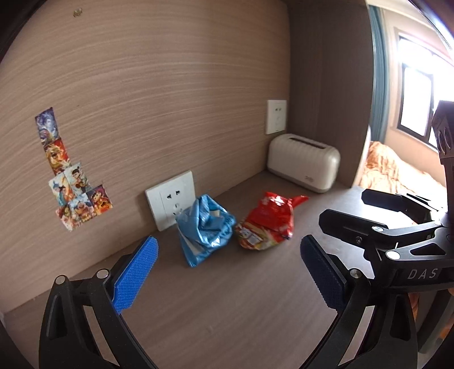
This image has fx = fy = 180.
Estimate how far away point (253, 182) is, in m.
0.408
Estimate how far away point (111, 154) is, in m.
0.184
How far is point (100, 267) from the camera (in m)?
0.208
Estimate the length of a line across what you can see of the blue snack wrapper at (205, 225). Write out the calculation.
Real size ≈ 8.4 cm
Endpoints: (180, 244), (226, 210)
Size in the image = √((226 - 180)² + (244 - 210)²) = 57 px
